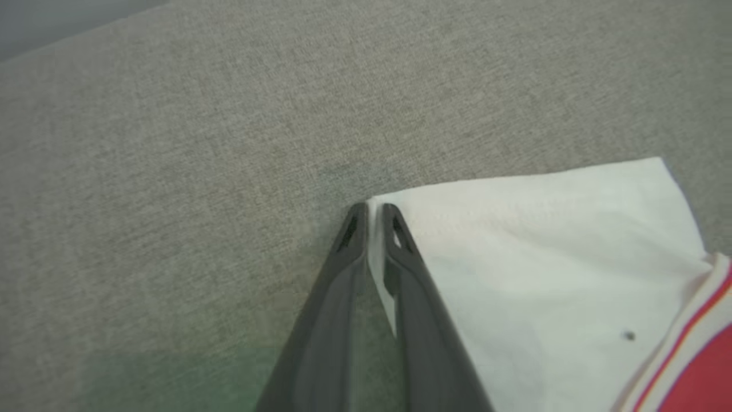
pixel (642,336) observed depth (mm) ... 95
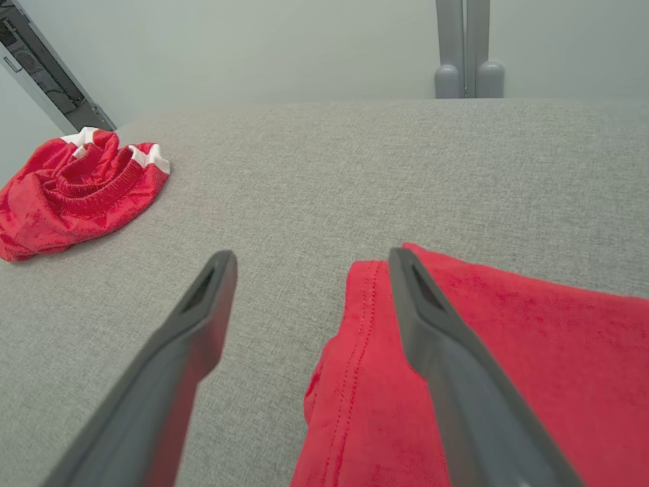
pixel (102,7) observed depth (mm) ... 789
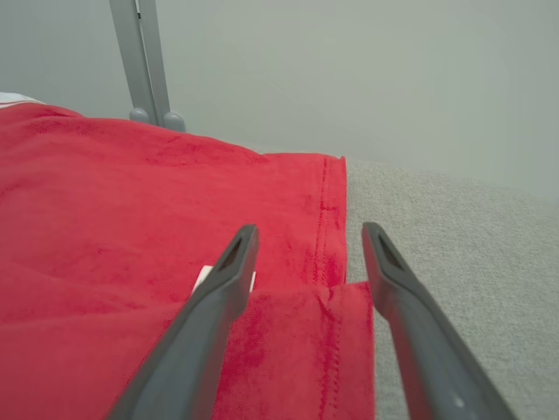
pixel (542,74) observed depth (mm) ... 460
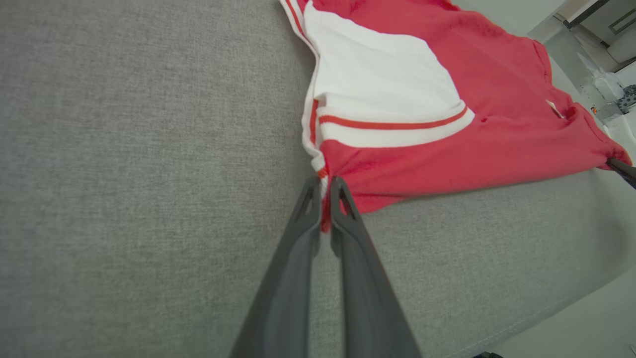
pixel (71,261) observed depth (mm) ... 91
